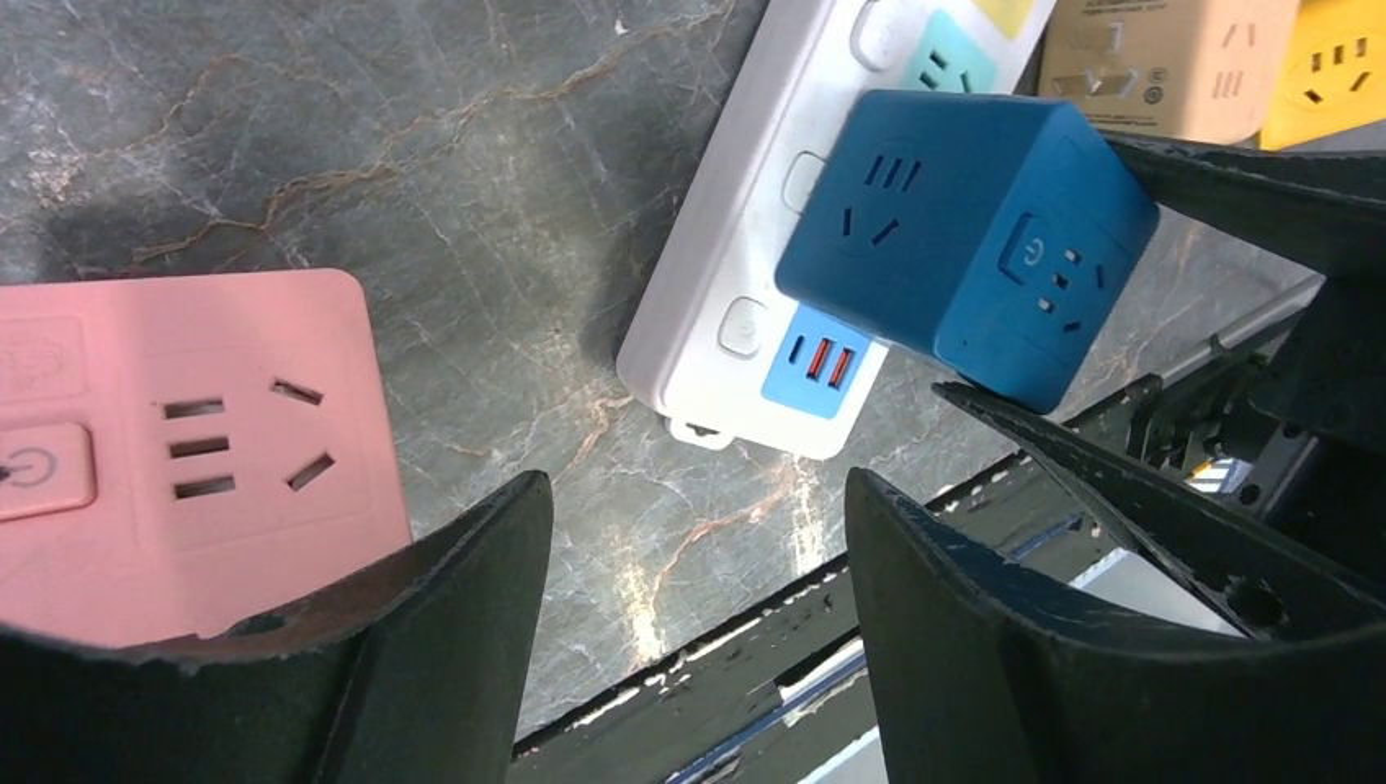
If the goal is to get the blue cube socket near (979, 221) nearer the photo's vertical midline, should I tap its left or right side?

Right.

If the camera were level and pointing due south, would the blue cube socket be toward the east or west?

West.

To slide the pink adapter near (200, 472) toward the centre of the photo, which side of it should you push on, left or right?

Left.

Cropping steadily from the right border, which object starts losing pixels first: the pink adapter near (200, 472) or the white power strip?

The white power strip.

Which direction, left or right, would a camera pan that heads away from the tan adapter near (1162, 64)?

Left.

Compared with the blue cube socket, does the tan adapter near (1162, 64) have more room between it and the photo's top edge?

No.

